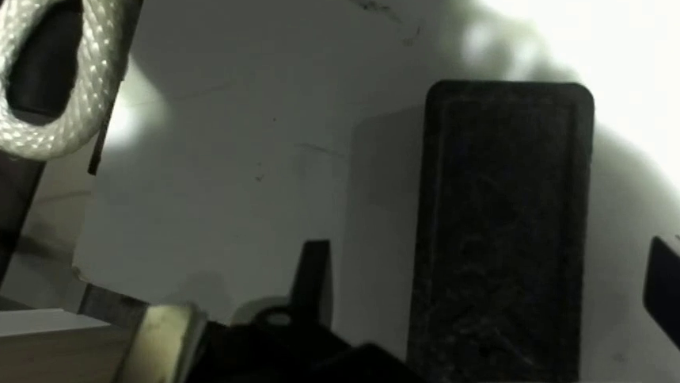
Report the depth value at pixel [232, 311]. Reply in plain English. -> The depth of pixel [232, 311] is 22.0 centimetres.
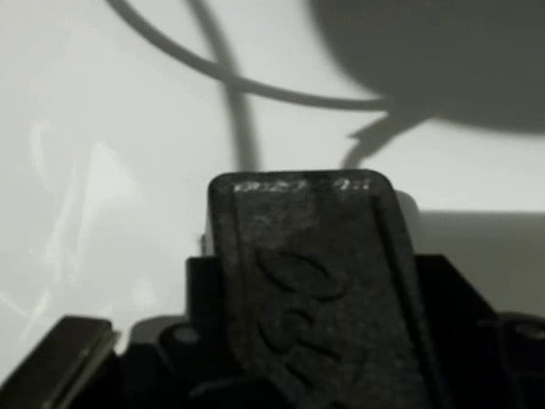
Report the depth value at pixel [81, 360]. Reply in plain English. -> The depth of pixel [81, 360] is 10.9 centimetres.
